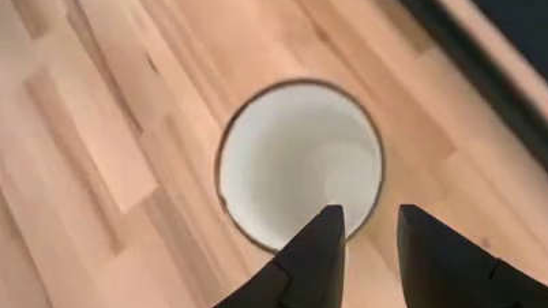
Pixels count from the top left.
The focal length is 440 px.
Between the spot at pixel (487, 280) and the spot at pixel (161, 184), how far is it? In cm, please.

about 35.5 cm

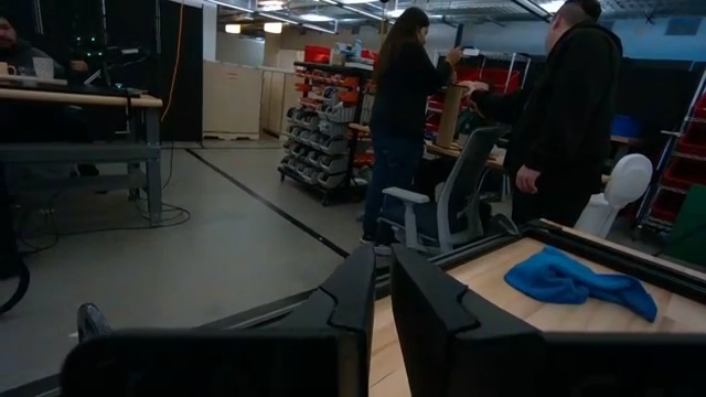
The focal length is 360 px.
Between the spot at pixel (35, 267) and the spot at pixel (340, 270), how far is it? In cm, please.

about 245.8 cm

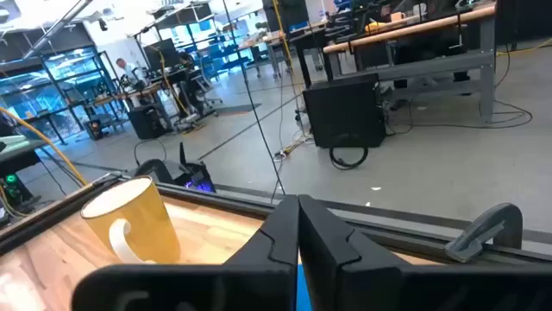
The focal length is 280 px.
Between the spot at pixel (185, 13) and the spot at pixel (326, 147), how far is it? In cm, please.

about 422.3 cm

